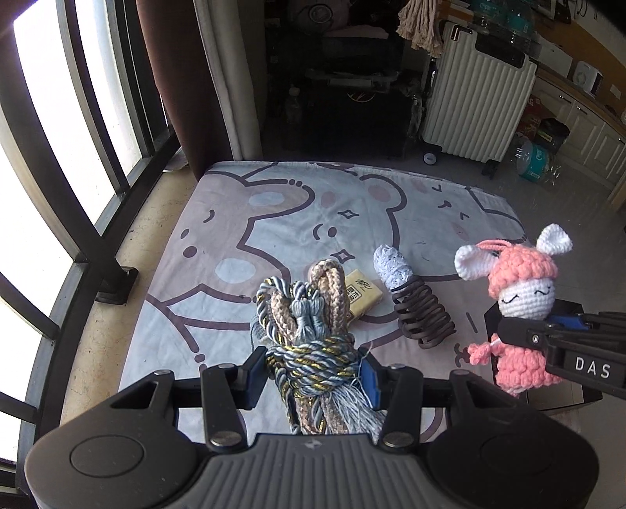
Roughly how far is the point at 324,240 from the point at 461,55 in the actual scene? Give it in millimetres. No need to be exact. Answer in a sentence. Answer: A string stretched from the point at 324,240 to the point at 461,55 would measure 770 millimeters.
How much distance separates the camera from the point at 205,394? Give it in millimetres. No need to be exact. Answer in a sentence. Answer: Seen from the camera, the point at 205,394 lies at a depth of 80 millimeters.
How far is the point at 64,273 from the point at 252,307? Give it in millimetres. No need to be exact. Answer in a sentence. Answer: In the real scene, the point at 64,273 and the point at 252,307 are separated by 331 millimeters, point to point.
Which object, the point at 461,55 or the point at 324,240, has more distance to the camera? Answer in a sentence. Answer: Checking the point at 461,55 against the point at 324,240, the farther from the camera turns out to be the point at 461,55.
